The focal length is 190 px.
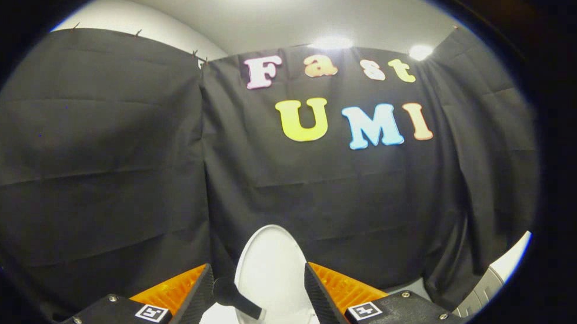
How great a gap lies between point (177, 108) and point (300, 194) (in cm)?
98.6

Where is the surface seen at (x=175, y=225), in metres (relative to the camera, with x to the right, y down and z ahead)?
(-0.571, 0.361, 0.807)

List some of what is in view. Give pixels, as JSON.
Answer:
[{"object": "white toilet lid", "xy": [271, 279]}]

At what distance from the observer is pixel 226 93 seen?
1293 millimetres

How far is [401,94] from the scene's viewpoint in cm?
119.5

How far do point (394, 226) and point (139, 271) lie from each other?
4.764 ft

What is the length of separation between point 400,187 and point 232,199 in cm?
107.4

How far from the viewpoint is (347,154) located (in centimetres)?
116.1

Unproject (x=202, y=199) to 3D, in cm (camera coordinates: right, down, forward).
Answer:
(-51.0, 24.8, 104.7)

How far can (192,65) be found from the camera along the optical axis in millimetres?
1245

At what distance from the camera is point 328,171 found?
3.774 ft

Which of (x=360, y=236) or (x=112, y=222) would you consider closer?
(x=112, y=222)

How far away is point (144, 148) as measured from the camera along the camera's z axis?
0.76 meters

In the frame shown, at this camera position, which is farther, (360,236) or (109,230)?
(360,236)

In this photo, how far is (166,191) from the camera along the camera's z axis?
823 mm

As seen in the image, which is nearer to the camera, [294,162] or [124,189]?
[124,189]

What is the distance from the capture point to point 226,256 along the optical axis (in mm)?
1072

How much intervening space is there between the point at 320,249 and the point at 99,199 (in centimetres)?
122.0
